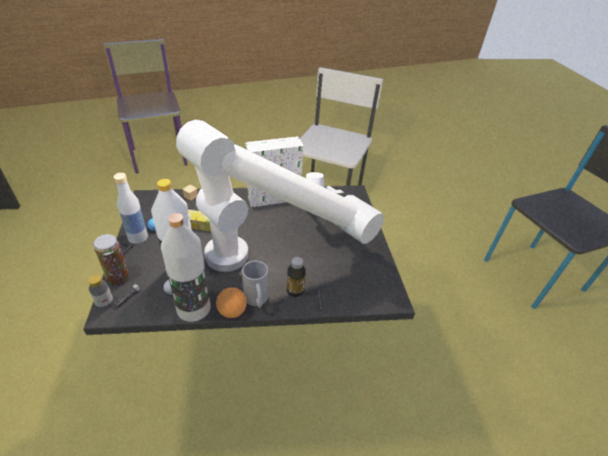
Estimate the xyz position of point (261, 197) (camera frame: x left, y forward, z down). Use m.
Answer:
(0.150, 1.352, -0.106)

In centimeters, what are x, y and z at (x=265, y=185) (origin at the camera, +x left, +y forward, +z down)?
(9.5, 95.5, -10.3)

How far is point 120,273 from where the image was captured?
1.05 meters

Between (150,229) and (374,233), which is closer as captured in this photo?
(374,233)

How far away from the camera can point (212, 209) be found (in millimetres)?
1001

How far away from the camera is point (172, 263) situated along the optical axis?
85.7 centimetres

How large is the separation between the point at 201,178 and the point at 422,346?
1.53 m

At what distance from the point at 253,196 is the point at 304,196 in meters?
0.39

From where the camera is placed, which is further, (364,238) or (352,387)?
(352,387)

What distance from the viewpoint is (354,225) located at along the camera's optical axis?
1.06 metres

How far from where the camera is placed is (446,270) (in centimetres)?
240.6

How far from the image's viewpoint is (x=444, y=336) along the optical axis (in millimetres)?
2051

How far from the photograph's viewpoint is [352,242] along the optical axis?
1262 millimetres

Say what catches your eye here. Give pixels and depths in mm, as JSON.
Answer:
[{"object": "bottle", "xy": [296, 278], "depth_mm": 1027}, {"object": "jar", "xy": [111, 259], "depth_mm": 1001}]

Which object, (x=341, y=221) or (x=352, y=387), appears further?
(x=352, y=387)

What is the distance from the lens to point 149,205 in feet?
4.39

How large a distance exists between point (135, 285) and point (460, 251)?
2.09 m

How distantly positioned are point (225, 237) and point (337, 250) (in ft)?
1.18
